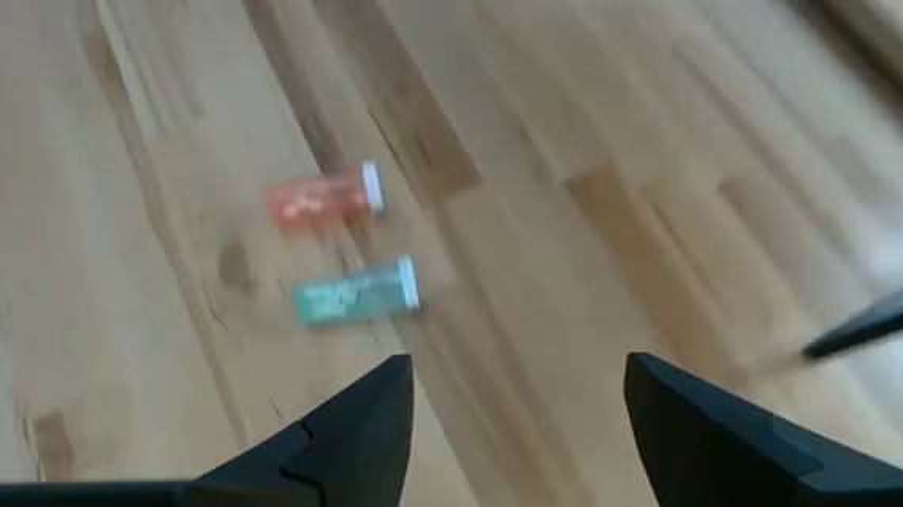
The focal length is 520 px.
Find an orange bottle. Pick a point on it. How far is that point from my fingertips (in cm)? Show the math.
Where the fingertips would meet: pixel (529, 373), depth ≈ 10.9 cm
Orange bottle: pixel (316, 200), depth ≈ 30.1 cm
Ahead = object depth - fingertip depth = 30.1 - 10.9 = 19.2 cm
Right of the fingertips ≈ -10.7 cm
Down from the fingertips ≈ -6.9 cm
Distance = √(ahead² + right² + down²) = √(19.2² + (-10.7)² + (-6.9)²) = 23.0 cm
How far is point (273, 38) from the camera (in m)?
0.343
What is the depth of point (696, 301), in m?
0.301
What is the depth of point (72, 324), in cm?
26.3
